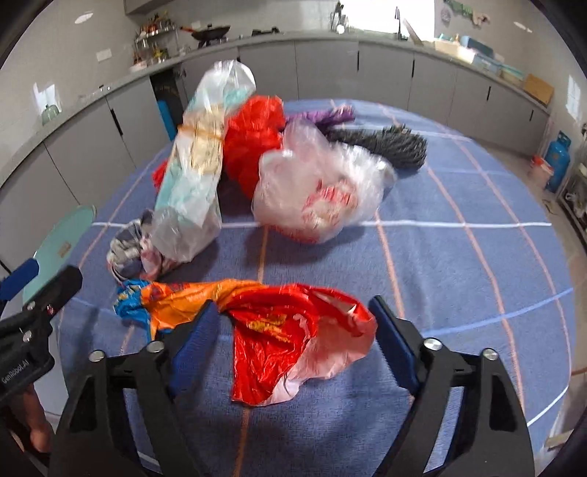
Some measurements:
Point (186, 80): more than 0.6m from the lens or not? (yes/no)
Yes

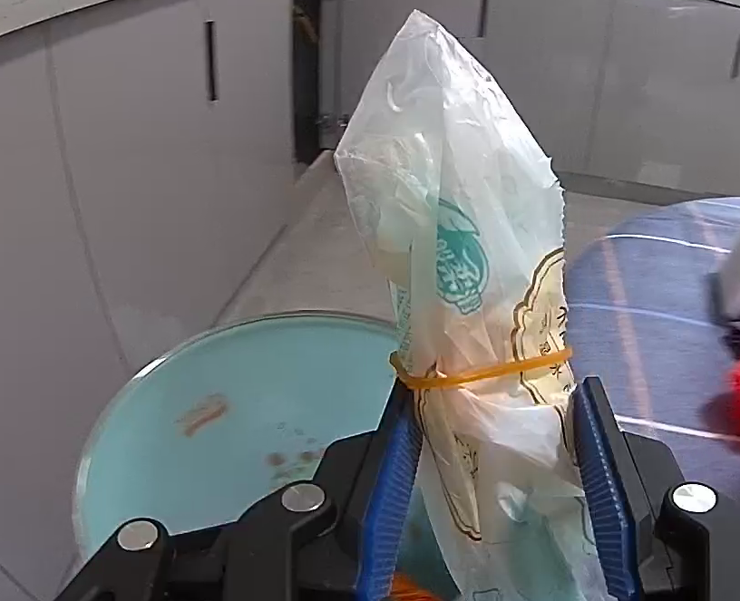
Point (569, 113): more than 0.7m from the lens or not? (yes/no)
Yes

